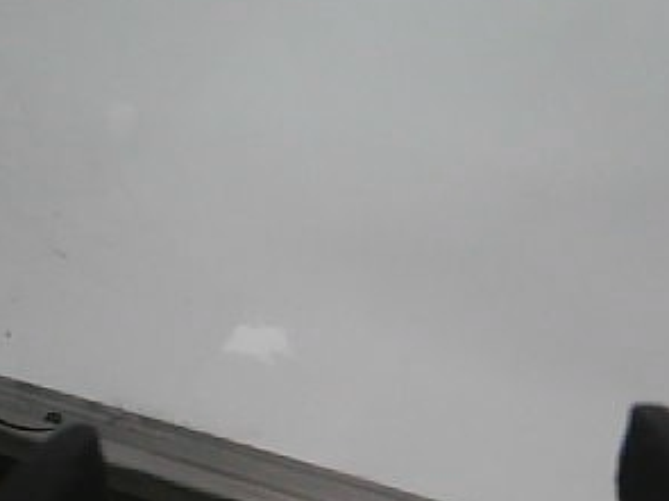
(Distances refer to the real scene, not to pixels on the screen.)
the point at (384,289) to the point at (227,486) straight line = 85 millimeters
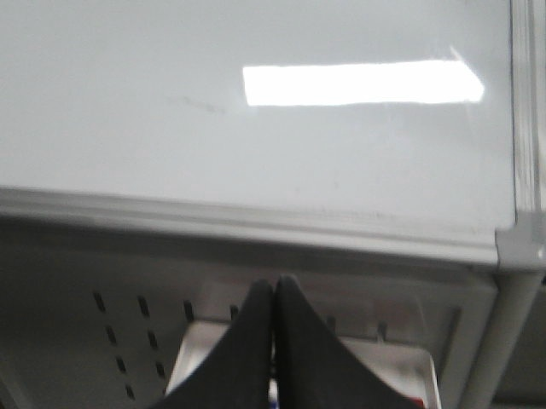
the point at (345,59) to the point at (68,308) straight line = 312 millimeters
